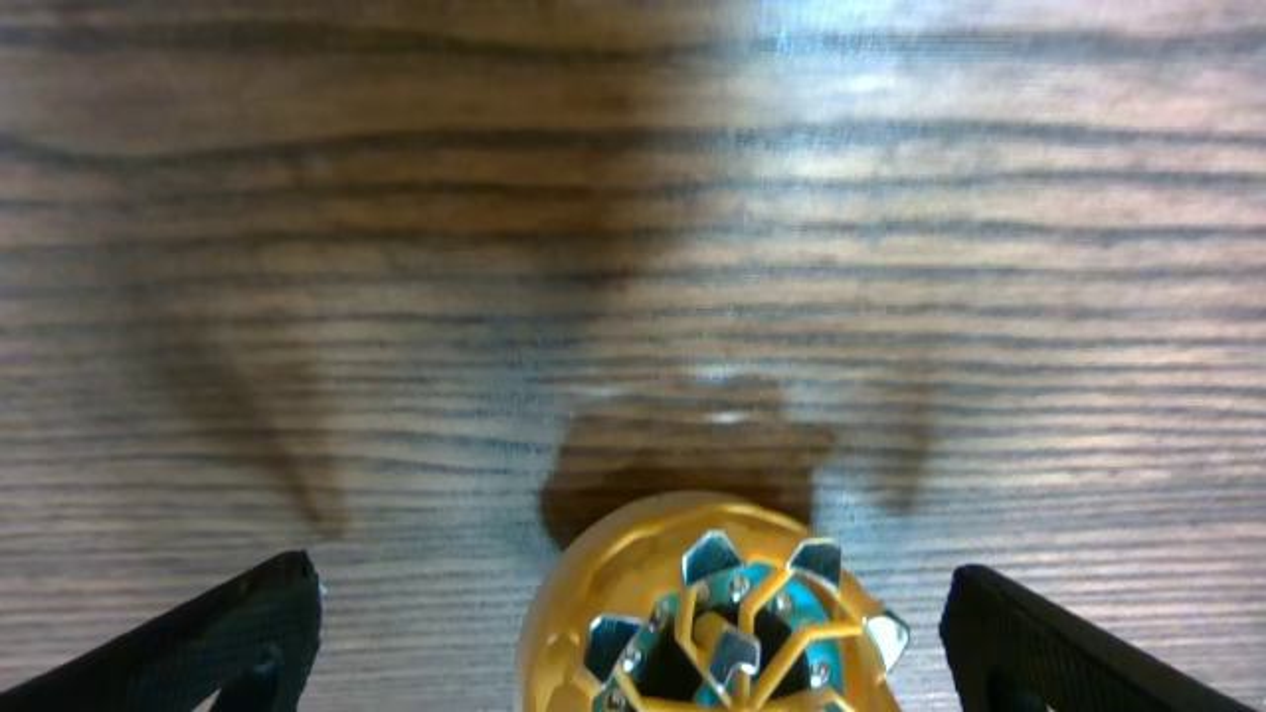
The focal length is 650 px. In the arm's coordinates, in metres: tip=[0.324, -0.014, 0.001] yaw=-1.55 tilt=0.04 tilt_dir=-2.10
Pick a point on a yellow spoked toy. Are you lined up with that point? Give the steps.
Yellow spoked toy: at (713, 618)
Spot straight below the gripper: (630, 585)
Gap right in the image ≈ 0.010 m
Gap up in the image ≈ 0.006 m, ignoring height (the point only appears below the landing spot because of the viewpoint)
Image right, in the arm's axes = (cos(yaw), sin(yaw)) = (cos(-1.55), sin(-1.55)) = (0.021, -1.000)
Image up, in the arm's axes = (-sin(yaw), cos(yaw)) = (1.000, 0.021)
Move = gap right × image right + gap up × image up = 0.010 × (0.021, -1.000) + 0.006 × (1.000, 0.021) = (0.006, -0.010) m
New position = tip + move = (0.324, -0.014) + (0.006, -0.010) = (0.330, -0.024) m
Distance to move = √(0.006² + (-0.010)²) = 0.012 m
Lined up (within 0.02 m)? 0.012 < 0.02, so yes
